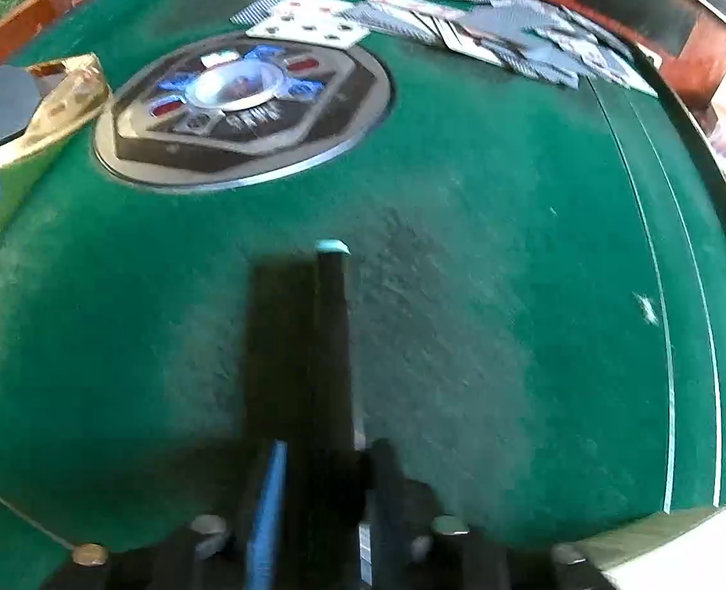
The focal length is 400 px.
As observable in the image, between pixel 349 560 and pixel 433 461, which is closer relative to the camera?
pixel 349 560

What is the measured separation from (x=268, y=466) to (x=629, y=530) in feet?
0.451

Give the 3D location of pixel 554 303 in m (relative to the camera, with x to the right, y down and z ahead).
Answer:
(0.081, 0.001, 0.154)

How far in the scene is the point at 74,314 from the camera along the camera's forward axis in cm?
13.6

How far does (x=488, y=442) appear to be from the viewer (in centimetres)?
12.5

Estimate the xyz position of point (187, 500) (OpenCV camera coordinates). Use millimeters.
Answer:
(-57, 66, 107)

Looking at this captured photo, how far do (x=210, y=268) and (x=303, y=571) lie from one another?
0.384 ft

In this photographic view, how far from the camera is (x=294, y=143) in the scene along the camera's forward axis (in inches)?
7.43

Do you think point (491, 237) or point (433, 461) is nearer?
point (433, 461)

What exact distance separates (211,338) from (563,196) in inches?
7.21

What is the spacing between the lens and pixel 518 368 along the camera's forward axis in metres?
0.139

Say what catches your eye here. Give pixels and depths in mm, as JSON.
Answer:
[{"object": "playing cards", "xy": [465, 24], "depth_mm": 285}, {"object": "black bar", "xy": [332, 366], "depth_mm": 120}]

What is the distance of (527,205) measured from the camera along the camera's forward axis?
180mm

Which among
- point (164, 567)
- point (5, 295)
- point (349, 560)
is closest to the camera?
point (164, 567)

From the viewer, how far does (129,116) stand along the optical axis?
0.203m

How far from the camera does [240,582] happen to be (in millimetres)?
57

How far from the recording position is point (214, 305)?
14.2 centimetres

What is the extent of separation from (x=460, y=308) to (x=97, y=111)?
0.862ft
